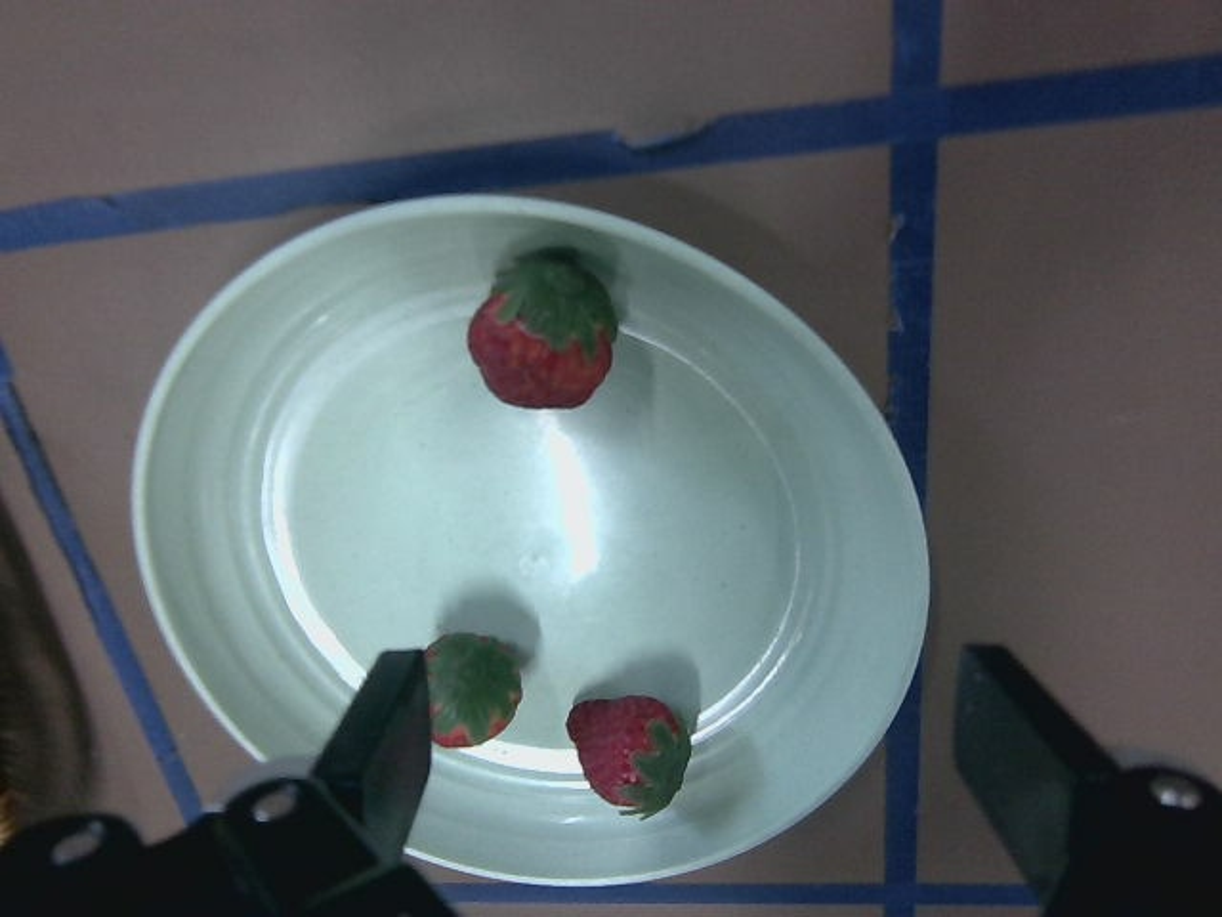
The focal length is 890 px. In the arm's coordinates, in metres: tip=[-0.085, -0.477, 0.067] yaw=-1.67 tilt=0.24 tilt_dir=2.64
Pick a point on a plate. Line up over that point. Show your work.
Plate: at (697, 539)
Going straight down, the gripper lands at: (704, 492)
Error right in the image: about -0.002 m
Error up in the image: about -0.014 m
Image right, in the arm's axes = (cos(yaw), sin(yaw)) = (cos(-1.67), sin(-1.67)) = (-0.099, -0.995)
Image up, in the arm's axes = (-sin(yaw), cos(yaw)) = (0.995, -0.099)
Move = error right * image right + error up * image up = -0.002 * (-0.099, -0.995) + (-0.014) * (0.995, -0.099) = (-0.014, 0.003) m
Target = tip + move = (-0.085, -0.477) + (-0.014, 0.003) = (-0.099, -0.474) m
Distance to move = sqrt((-0.014)^2 + 0.003^2) = 0.014 m
Lined up already (within 0.02 m)? 0.014 < 0.02, so yes
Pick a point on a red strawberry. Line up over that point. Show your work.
Red strawberry: at (634, 746)
Going straight down, the gripper lands at: (704, 492)
Error right in the image: about -0.017 m
Error up in the image: about -0.072 m
Image right, in the arm's axes = (cos(yaw), sin(yaw)) = (cos(-1.67), sin(-1.67)) = (-0.099, -0.995)
Image up, in the arm's axes = (-sin(yaw), cos(yaw)) = (0.995, -0.099)
Move = error right * image right + error up * image up = -0.017 * (-0.099, -0.995) + (-0.072) * (0.995, -0.099) = (-0.070, 0.024) m
Target = tip + move = (-0.085, -0.477) + (-0.070, 0.024) = (-0.155, -0.453) m
Distance to move = sqrt((-0.070)^2 + 0.024^2) = 0.074 m
Lined up already (within 0.02 m)? 0.074 >= 0.02, so no
